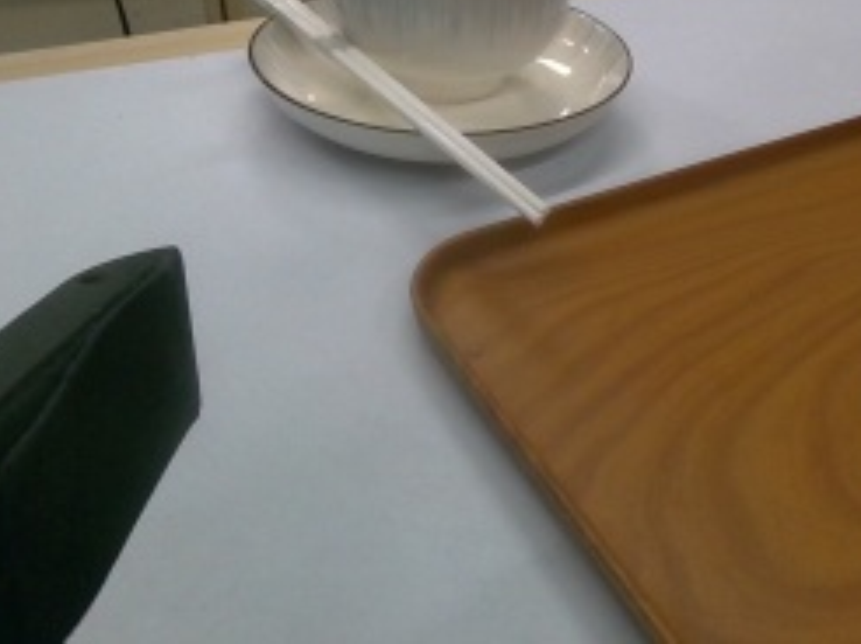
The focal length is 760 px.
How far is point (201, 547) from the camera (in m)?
0.183
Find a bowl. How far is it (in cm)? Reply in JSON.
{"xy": [453, 15], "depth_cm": 31.1}
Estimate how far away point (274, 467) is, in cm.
20.2
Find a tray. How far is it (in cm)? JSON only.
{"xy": [666, 334], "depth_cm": 24.4}
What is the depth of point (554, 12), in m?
0.337
